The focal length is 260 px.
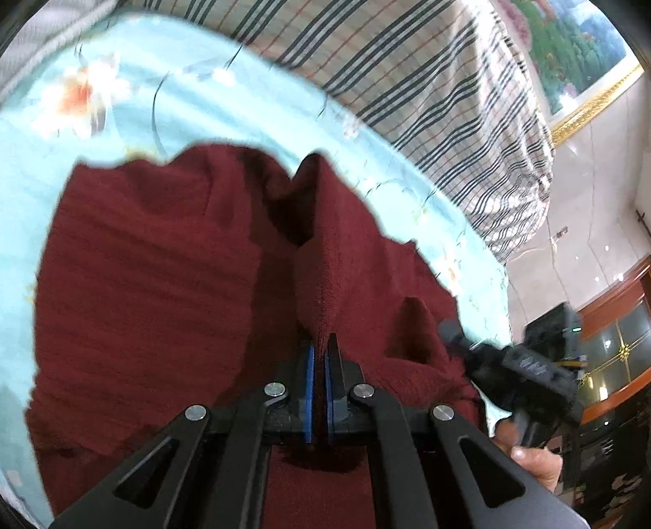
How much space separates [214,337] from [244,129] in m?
0.195

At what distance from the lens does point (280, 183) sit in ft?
0.623

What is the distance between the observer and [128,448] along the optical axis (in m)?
0.065

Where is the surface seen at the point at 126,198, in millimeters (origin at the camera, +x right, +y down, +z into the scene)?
(-109, -38, 108)

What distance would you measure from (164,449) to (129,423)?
0.056m

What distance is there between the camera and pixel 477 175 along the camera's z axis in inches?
19.28

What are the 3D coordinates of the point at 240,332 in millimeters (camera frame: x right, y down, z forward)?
(-45, 36, 128)

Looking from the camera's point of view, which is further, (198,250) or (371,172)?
(371,172)

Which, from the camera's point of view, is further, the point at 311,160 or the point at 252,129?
the point at 252,129

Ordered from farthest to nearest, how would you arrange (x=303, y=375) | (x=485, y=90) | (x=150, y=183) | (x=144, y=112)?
(x=485, y=90) → (x=144, y=112) → (x=150, y=183) → (x=303, y=375)

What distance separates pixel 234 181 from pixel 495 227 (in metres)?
0.757

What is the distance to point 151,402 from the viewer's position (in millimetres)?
84

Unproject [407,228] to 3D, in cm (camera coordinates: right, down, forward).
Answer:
(12.8, -5.7, 38.7)

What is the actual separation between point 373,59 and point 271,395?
1.295ft

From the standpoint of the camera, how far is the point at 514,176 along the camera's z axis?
523 millimetres

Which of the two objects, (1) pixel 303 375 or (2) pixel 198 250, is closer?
(1) pixel 303 375

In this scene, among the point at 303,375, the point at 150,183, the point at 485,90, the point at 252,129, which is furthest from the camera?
the point at 485,90

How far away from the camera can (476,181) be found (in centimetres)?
50.5

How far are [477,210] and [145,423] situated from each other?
2.365 ft

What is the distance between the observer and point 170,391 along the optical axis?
3.64 inches

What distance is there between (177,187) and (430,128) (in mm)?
411

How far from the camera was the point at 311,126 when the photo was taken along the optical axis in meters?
0.294

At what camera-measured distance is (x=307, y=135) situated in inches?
11.11
